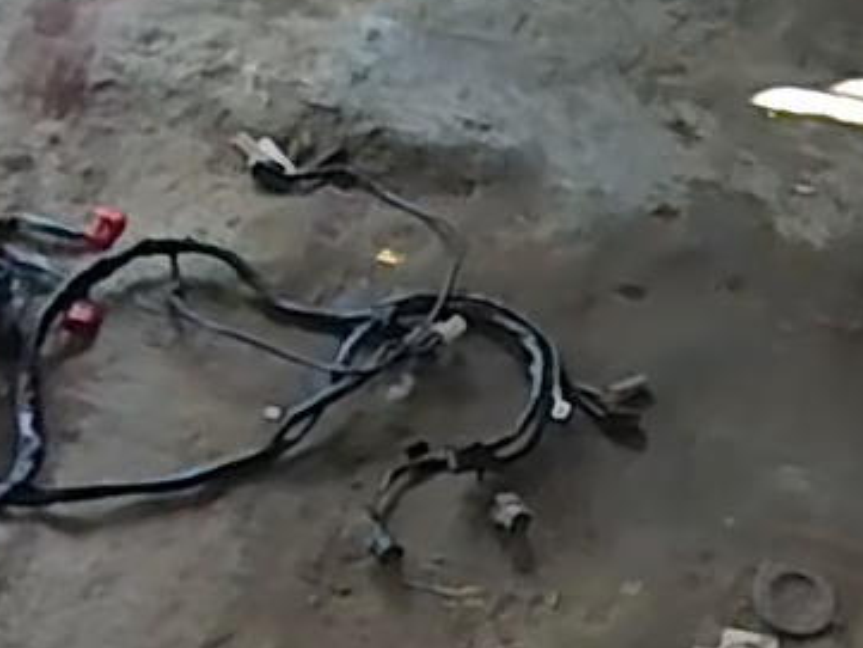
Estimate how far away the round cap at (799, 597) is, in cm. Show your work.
Edge pixels: (750, 601), (837, 601)
True size: about 5.8 cm
Size in pixels = 837 - 750 = 87 px
Focal length: about 1440 px
Depth = focal length * true size / size in pixels = 1440 * 5.8 / 87 = 96.0 cm
